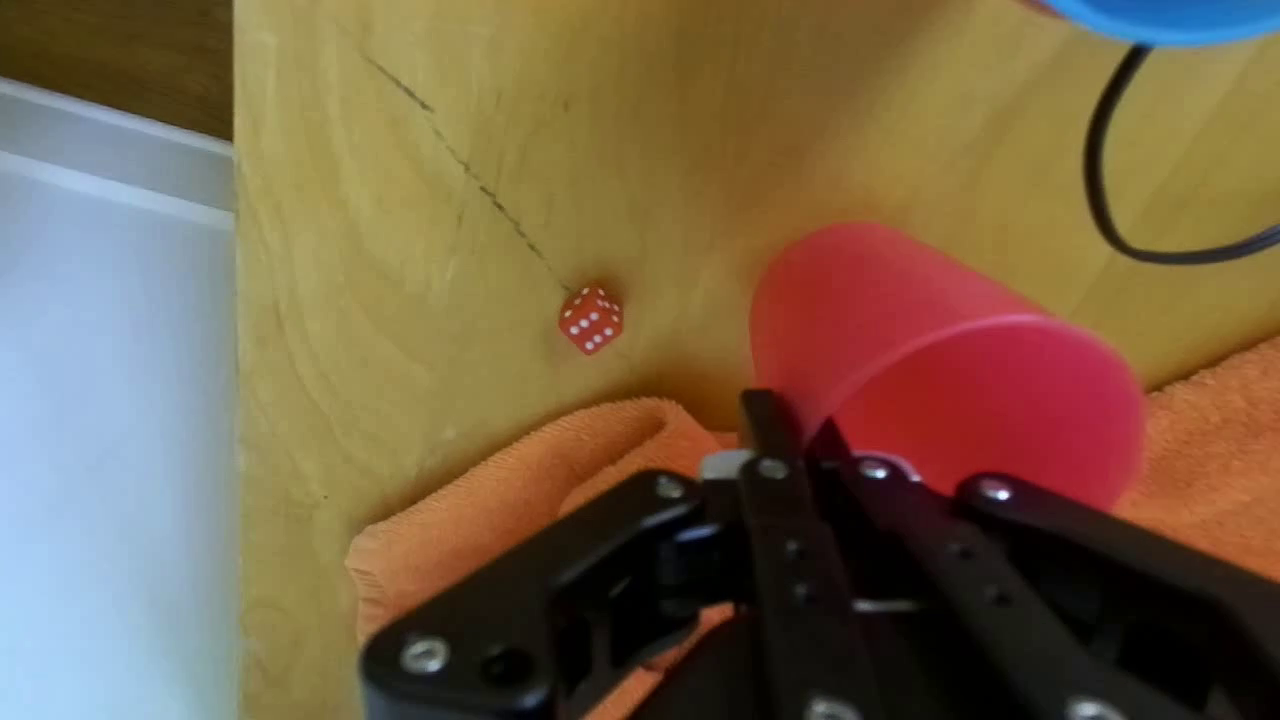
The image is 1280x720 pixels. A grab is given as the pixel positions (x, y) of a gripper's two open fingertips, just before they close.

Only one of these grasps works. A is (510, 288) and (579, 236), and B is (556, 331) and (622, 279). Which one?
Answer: B

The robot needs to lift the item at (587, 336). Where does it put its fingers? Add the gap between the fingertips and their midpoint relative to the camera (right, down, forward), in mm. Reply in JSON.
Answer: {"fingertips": [[551, 341], [635, 275]], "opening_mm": 38, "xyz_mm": [-17, -18, 240]}

